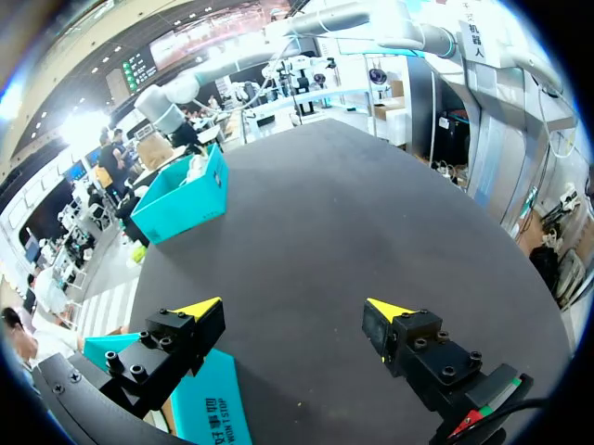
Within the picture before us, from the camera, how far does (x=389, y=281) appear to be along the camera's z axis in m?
0.298

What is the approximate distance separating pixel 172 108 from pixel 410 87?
2.037 m

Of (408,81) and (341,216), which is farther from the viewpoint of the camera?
(408,81)

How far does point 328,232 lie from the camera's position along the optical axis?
0.415 metres

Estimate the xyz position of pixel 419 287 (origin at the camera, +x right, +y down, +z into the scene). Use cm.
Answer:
(20.8, 10.2, 27.1)

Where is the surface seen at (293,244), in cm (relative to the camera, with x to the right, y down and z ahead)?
(-0.3, 3.6, 41.4)

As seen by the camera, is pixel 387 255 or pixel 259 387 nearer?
pixel 259 387

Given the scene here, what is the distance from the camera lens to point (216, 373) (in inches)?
7.78

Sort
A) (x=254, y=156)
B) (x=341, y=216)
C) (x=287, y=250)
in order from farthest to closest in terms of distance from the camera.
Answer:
(x=254, y=156) → (x=341, y=216) → (x=287, y=250)

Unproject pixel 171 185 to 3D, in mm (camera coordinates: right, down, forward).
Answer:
(-588, -197, 787)

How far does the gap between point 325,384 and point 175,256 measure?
0.490 meters

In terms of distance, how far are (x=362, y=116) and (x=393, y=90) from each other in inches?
53.26

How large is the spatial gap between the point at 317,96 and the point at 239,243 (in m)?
2.365

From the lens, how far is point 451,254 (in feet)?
0.949

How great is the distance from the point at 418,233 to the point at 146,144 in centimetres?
245.1

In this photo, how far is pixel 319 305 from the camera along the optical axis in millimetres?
303

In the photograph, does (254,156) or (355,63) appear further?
(355,63)

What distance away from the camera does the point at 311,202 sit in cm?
50.1

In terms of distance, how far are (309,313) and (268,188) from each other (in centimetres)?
41.8

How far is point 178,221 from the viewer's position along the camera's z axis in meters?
0.530

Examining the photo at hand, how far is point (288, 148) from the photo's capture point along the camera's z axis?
0.819 metres

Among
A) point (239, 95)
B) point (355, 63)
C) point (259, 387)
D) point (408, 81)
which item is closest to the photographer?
point (259, 387)

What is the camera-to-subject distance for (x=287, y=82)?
213.8 cm
